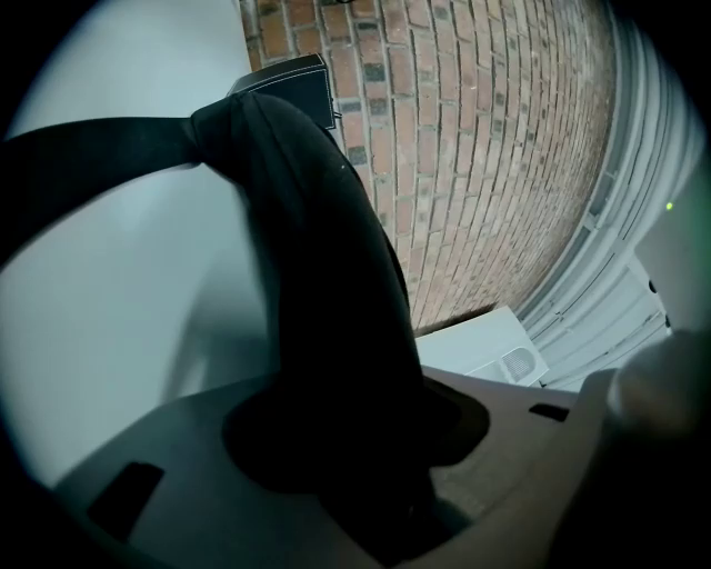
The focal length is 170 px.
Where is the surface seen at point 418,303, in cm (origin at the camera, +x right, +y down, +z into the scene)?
(31.4, 10.9, 80.2)

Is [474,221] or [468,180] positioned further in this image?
[474,221]

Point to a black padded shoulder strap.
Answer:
[311,256]

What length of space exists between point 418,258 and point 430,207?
193 mm

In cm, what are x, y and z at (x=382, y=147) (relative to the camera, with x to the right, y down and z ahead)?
(6.1, -30.1, 31.3)

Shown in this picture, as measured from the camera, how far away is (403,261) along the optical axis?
58.0 cm

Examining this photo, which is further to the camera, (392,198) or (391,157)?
(392,198)

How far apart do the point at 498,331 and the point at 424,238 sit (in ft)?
3.042

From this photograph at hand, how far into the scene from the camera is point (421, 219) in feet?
1.535

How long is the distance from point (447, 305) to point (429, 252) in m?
0.464

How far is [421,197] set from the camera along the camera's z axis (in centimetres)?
41.5

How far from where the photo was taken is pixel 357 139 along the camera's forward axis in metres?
0.295

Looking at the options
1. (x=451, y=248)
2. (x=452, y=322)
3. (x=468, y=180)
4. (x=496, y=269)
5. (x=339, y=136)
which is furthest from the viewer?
(x=452, y=322)

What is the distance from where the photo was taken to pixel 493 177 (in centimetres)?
38.4

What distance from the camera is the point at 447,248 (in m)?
0.570

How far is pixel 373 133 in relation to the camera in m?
0.289

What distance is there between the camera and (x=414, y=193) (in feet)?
1.331

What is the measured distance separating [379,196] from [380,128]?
16.0 centimetres
